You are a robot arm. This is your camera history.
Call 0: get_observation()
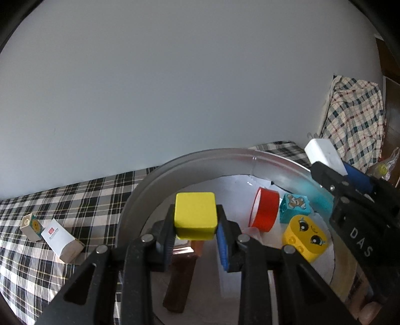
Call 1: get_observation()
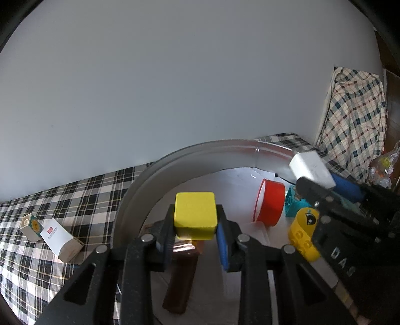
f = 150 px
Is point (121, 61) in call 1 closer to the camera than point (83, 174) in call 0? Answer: Yep.
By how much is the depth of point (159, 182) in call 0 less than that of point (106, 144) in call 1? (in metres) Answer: 0.060 metres.
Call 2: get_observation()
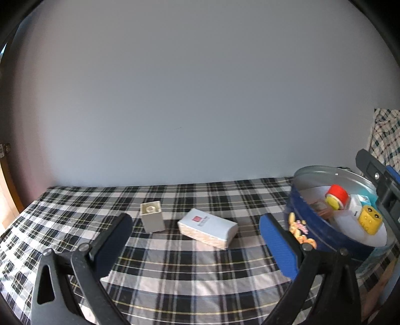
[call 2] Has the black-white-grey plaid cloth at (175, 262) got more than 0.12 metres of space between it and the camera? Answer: Yep.
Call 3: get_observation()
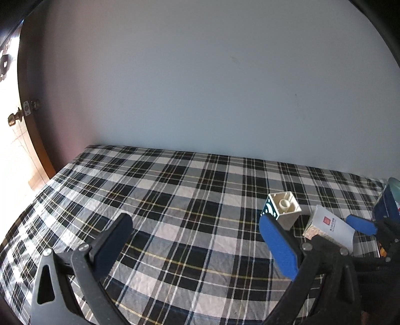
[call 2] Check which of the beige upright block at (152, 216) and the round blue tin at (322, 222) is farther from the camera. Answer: The beige upright block.
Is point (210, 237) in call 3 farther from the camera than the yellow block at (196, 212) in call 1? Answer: Yep.
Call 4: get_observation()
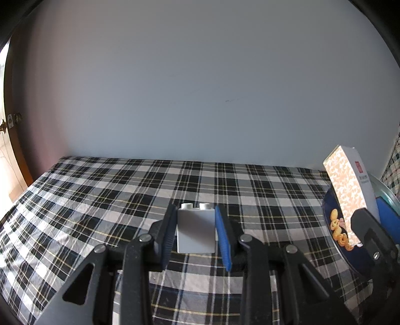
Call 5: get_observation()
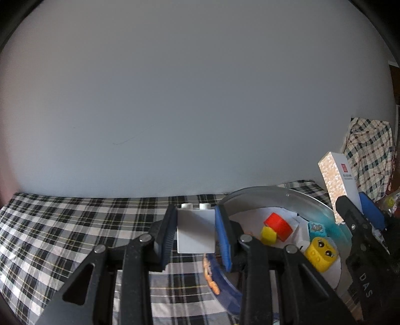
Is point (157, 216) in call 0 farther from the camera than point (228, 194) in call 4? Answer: Nope.
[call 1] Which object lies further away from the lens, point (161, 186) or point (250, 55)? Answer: Point (250, 55).
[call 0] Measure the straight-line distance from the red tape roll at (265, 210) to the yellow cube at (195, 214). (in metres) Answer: 0.091 metres.
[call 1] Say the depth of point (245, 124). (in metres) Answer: 0.337 metres.
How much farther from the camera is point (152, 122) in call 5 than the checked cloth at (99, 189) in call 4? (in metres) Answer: 0.046 metres.
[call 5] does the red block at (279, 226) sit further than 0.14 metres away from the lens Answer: Yep.
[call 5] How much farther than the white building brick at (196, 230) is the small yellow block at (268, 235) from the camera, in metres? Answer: 0.095 metres.
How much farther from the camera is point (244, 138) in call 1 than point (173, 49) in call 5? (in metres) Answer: 0.126 metres.
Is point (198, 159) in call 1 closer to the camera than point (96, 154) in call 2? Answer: Yep.
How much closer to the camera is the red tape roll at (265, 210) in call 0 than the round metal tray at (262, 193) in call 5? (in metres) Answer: 0.146 metres.
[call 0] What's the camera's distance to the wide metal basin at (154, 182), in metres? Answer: 0.194 metres.
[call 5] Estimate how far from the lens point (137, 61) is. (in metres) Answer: 0.236 metres.
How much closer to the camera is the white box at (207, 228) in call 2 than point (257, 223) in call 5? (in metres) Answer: 0.072 metres.
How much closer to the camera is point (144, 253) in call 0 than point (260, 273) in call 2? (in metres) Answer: 0.081 metres.
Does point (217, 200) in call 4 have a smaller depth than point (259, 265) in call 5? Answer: Nope.
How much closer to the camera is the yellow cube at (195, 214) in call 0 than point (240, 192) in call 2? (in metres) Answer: 0.227 metres.
